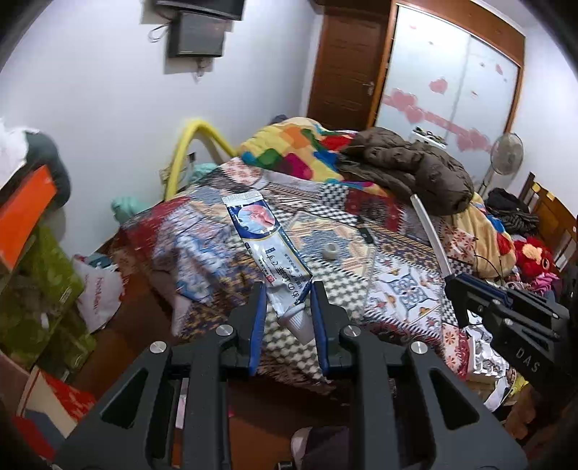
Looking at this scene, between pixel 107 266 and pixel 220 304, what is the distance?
80.0cm

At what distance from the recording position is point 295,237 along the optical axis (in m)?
0.57

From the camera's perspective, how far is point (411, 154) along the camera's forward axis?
0.65 m

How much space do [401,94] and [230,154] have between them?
5.804ft

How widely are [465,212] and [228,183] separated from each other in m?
0.94

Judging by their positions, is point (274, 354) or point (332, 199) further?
point (332, 199)

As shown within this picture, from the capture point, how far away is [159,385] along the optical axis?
0.05 meters

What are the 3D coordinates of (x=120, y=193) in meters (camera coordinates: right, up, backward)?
(-0.915, 0.210, -0.923)

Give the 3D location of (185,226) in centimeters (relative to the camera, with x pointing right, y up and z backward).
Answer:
(-24.2, 1.6, -47.5)

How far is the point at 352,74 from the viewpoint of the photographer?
223.1 centimetres

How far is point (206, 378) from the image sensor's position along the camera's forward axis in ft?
0.18

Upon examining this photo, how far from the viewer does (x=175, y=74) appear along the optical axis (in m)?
0.90

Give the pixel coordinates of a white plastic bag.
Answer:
[99, 289]

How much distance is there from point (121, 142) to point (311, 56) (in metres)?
2.65

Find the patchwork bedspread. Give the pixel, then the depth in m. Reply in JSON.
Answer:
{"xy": [405, 286], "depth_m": 0.476}

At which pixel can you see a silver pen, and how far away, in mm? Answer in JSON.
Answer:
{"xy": [432, 237], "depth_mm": 167}

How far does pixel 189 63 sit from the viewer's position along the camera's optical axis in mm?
935

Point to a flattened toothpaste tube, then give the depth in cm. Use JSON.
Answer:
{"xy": [267, 242], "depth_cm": 13.0}

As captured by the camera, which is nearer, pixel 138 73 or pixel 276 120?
pixel 138 73

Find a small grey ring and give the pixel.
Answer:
(331,250)

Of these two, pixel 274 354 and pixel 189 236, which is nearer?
pixel 274 354

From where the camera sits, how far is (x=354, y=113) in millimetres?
2546
